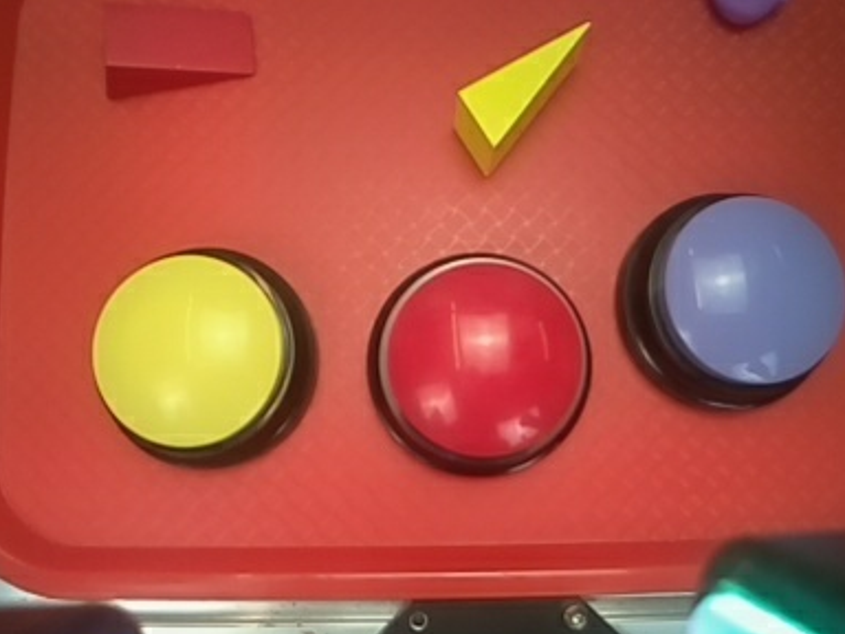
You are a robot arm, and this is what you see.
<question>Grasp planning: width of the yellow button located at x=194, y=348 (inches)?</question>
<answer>2.8 in.</answer>
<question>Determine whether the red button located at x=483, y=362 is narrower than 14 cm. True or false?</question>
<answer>True.</answer>
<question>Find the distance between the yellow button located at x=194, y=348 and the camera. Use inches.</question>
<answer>10.2 in.</answer>
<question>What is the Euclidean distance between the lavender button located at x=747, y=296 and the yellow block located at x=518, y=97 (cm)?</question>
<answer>11.2 cm.</answer>
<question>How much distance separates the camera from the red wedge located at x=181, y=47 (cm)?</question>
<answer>29.7 cm.</answer>
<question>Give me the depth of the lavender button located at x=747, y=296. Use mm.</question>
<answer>259 mm.</answer>
